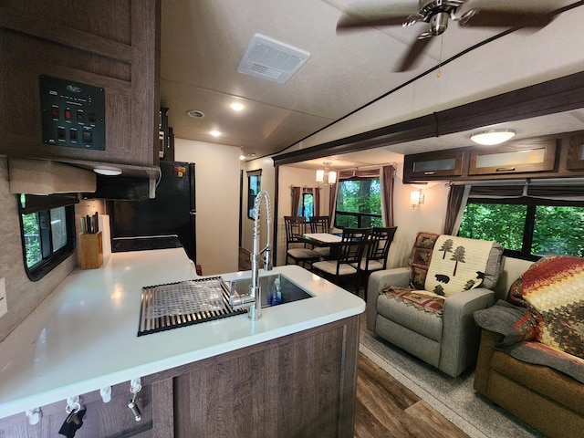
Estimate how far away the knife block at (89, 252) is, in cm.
159.2
